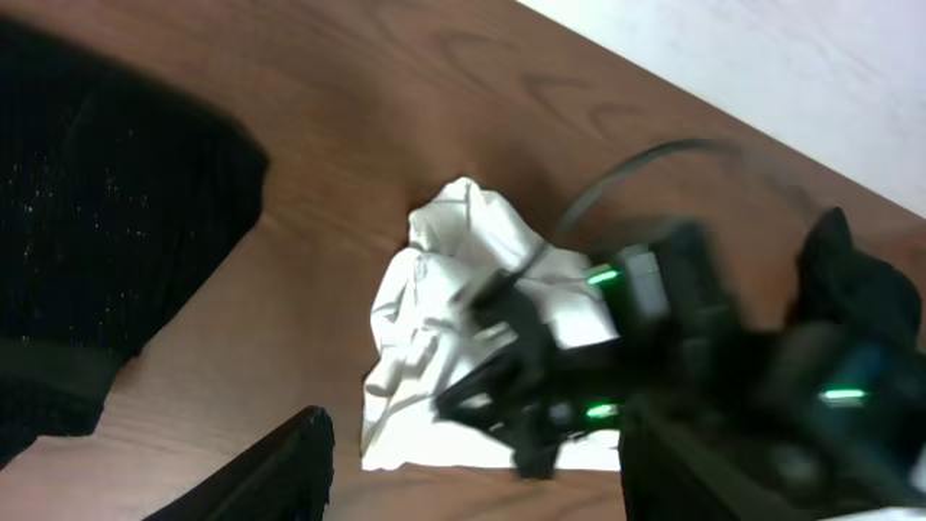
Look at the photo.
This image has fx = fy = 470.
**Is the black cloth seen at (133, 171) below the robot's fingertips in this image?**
No.

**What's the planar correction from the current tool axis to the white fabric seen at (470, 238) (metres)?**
It's 0.005 metres to the right and 0.110 metres down in the gripper's frame.

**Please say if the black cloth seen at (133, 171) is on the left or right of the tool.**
Left.

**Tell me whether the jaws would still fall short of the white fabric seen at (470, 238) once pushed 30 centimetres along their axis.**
yes

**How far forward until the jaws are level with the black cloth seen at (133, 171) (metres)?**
0.273 metres or so.

